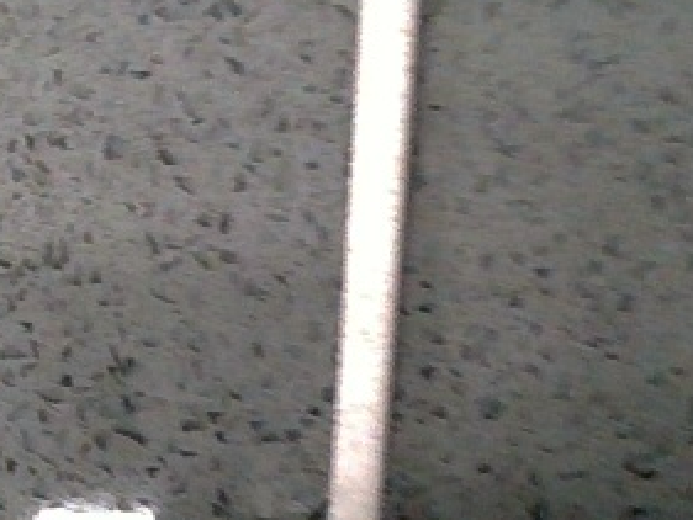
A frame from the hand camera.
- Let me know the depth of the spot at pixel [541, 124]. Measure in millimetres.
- approx. 126 mm
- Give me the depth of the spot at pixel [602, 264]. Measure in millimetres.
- approx. 125 mm
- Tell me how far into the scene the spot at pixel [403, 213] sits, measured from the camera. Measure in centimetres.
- approx. 12.7 cm
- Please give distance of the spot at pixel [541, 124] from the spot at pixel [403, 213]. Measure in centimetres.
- approx. 2.1 cm
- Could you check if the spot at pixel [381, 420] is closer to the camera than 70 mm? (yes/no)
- no
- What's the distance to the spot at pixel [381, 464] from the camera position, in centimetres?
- approx. 12.6 cm
